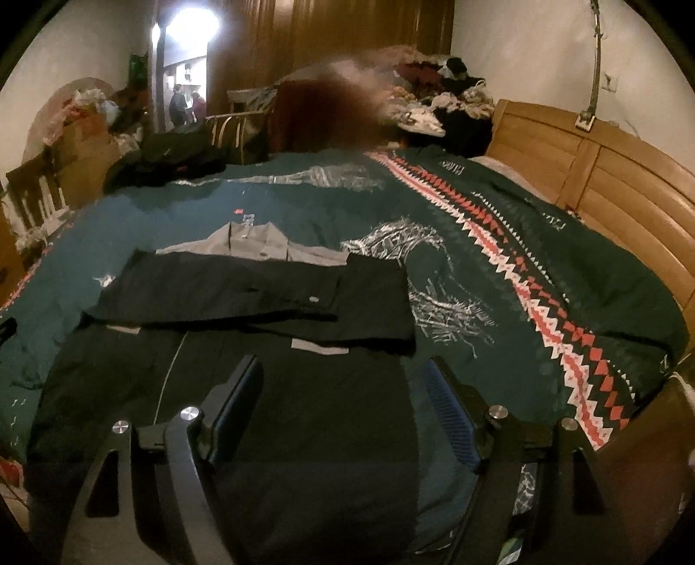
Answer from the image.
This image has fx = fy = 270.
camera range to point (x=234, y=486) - 19.6 centimetres
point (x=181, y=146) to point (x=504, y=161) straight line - 147.2 centimetres
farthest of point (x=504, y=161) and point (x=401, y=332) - Point (x=504, y=161)
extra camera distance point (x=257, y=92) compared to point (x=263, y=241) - 80.5 centimetres
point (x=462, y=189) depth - 77.7 centimetres
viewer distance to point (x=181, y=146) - 78.6 centimetres
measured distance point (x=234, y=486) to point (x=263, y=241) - 44.4 centimetres
